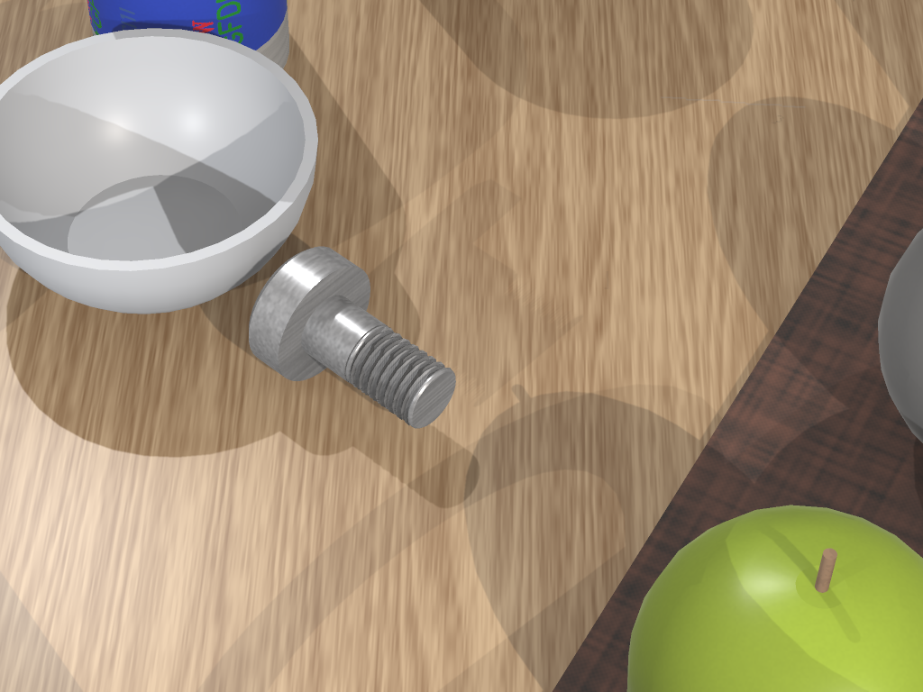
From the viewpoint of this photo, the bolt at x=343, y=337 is 45.8 cm away.
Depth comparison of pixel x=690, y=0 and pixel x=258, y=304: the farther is pixel x=690, y=0.
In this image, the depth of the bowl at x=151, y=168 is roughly 51.6 cm.
